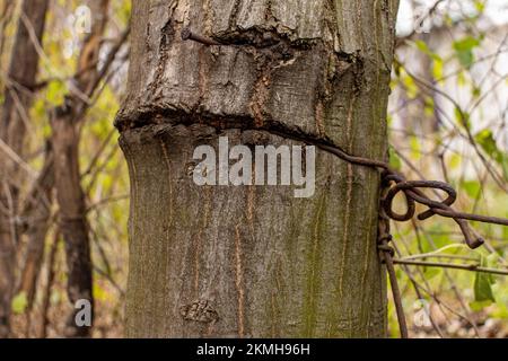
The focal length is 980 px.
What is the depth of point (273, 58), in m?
0.859
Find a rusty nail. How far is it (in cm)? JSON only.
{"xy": [198, 37], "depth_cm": 85.4}
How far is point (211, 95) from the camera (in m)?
0.858
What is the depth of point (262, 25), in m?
0.853
